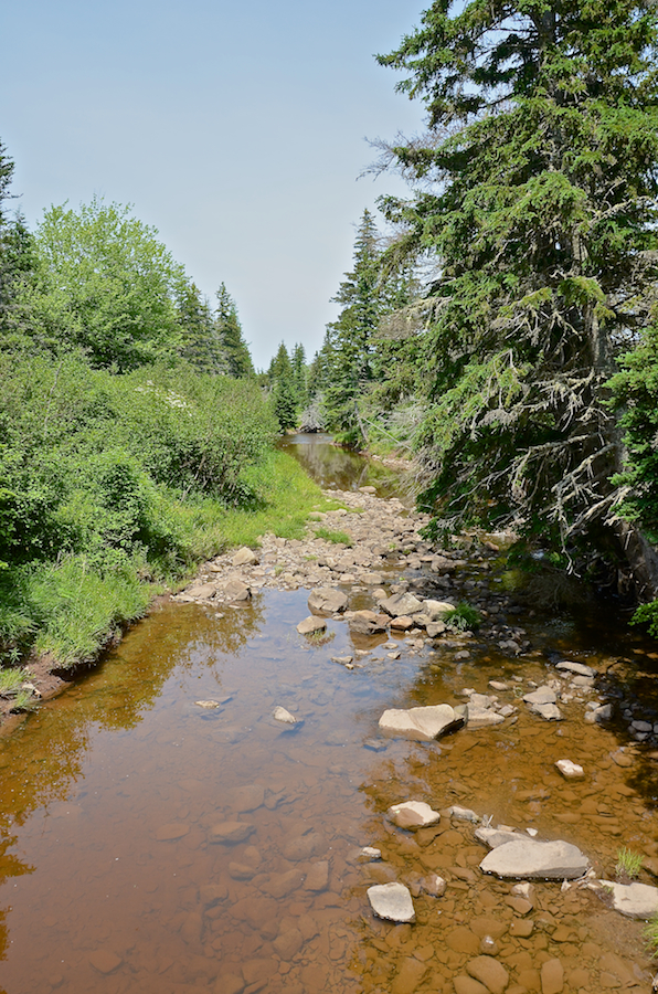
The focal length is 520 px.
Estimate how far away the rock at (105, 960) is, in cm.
396.5
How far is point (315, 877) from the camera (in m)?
4.730
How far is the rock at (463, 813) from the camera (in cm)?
548.4
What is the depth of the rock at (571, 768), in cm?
612.1
